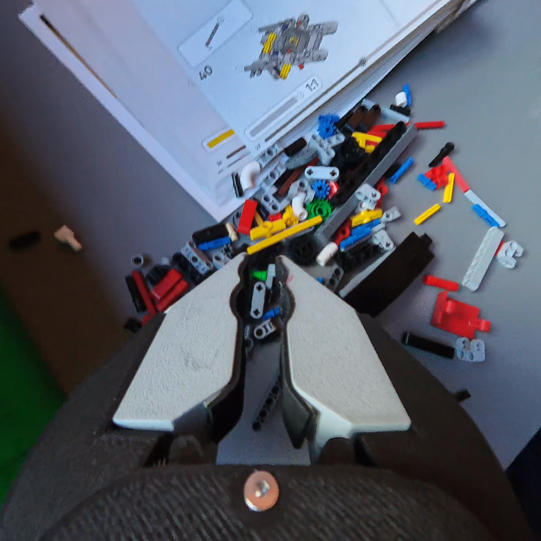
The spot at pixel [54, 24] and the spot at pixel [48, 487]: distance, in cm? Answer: My estimate is 27.5 centimeters.
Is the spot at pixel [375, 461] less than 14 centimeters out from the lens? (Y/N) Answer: Y
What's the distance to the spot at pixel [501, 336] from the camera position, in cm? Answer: 22.4 centimeters from the camera.
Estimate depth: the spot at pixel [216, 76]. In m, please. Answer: 0.212 meters from the camera.
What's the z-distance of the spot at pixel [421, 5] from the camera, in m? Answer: Maybe 0.213 meters.
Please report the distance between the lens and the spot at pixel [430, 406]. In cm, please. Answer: Its depth is about 6.7 centimeters.
